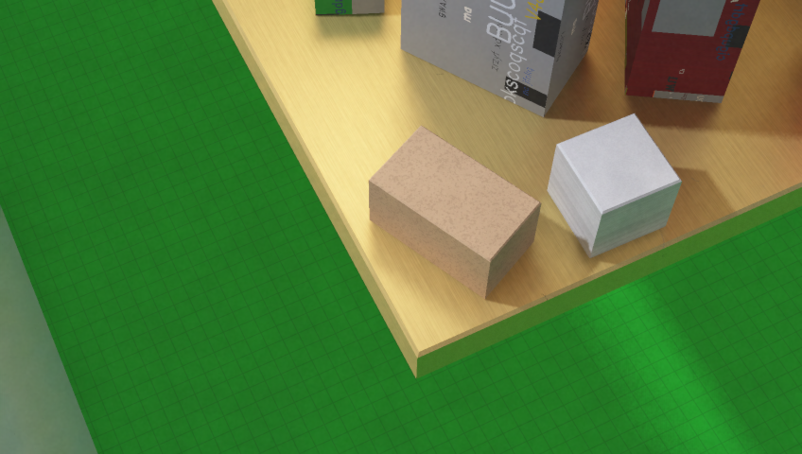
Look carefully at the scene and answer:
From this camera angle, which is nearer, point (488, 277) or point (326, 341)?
point (488, 277)

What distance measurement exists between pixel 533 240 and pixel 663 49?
127 millimetres

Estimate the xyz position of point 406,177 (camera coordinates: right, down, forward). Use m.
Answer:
(0.003, -0.025, 0.660)

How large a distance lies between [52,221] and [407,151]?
1.065m

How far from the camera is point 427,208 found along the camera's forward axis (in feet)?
2.136

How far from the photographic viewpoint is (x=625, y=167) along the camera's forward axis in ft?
2.158

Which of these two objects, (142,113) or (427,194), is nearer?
(427,194)

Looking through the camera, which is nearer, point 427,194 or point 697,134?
point 427,194

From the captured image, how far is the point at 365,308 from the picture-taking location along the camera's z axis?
1577 mm

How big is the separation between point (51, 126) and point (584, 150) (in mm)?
1191

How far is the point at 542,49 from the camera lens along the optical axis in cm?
68.4

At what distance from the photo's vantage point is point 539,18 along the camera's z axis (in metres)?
0.665

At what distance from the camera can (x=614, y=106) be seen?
2.414ft

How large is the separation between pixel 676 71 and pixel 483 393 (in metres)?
0.855

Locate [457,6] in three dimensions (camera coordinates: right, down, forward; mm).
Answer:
(30, -119, 694)

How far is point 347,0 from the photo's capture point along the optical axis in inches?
29.78

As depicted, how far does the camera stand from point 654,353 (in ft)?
5.087

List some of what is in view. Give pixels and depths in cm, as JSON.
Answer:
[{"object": "cube", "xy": [613, 184], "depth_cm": 65.2}]
